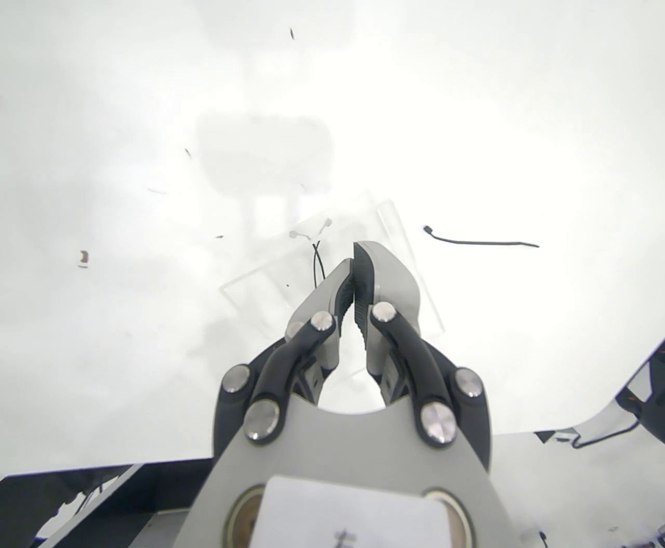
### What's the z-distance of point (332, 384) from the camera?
20.7 cm, roughly.

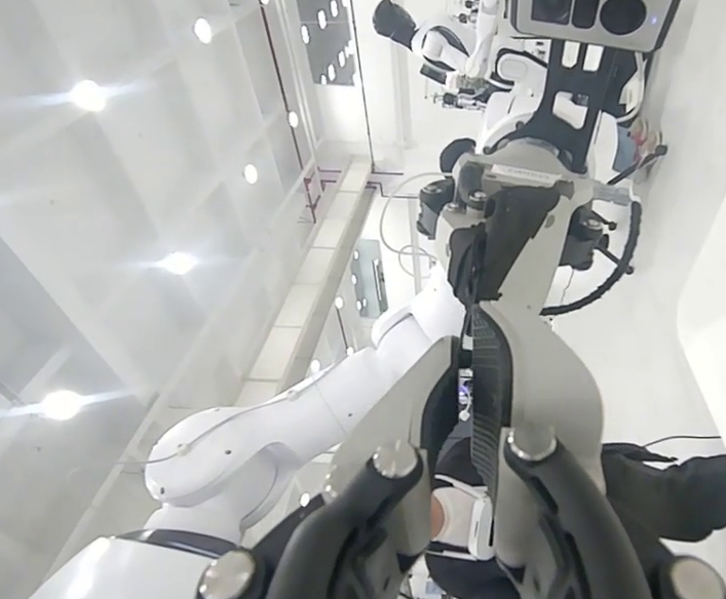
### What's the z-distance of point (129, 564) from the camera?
43.0 cm, roughly.

